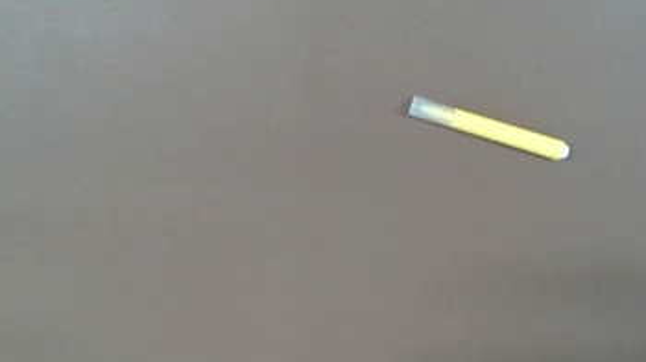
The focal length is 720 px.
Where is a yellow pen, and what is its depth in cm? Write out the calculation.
Position in the image: (423, 109)
Endpoints: (410, 104), (569, 153)
Size in pixels = sqrt((569 - 410)**2 + (153 - 104)**2) = 166 px
True size ~ 13.5 cm
Depth = focal length * true size / size in pixels = 720 * 13.5 / 166 = 58.6 cm
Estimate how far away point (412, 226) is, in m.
0.597
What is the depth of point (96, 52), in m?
0.580
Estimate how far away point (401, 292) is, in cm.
60.8
